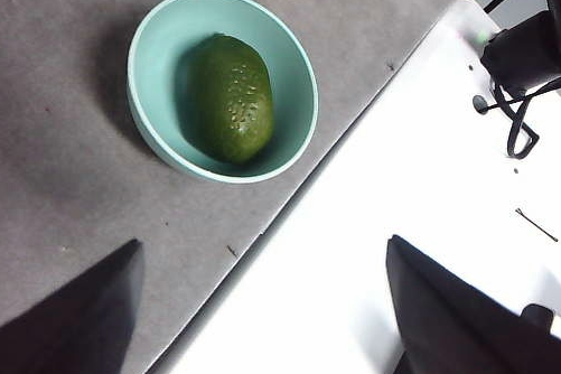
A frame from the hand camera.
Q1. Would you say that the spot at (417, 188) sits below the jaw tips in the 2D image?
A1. no

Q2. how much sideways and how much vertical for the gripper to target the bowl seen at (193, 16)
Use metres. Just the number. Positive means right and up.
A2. [-0.048, 0.025]

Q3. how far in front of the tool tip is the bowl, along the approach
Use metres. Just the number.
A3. 0.225

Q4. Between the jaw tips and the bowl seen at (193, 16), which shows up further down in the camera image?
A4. the jaw tips

